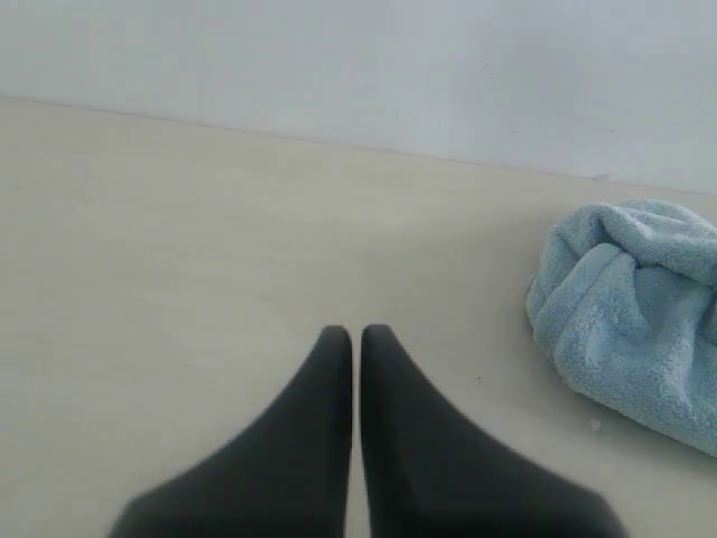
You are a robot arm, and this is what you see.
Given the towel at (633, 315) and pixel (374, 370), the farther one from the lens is the towel at (633, 315).
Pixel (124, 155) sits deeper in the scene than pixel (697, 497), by 25.3 cm.
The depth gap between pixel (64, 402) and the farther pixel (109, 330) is 5.1 cm.
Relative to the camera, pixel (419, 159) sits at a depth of 68.2 cm.
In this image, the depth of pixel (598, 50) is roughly 61.2 cm.
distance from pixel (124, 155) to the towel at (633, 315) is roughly 49.2 cm
